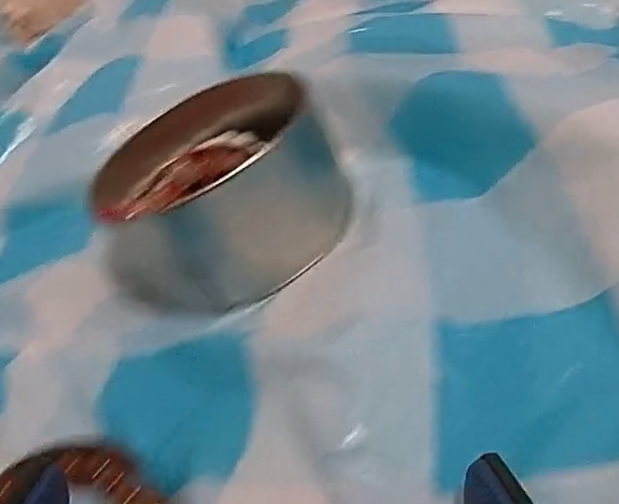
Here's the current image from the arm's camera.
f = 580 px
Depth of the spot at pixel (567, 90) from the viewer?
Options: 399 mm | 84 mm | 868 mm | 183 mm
183 mm
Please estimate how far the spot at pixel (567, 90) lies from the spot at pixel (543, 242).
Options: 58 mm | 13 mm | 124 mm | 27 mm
58 mm
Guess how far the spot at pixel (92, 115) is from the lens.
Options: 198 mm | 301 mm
301 mm
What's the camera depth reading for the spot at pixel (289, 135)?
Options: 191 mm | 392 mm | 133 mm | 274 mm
191 mm
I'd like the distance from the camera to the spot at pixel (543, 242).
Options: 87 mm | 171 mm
171 mm
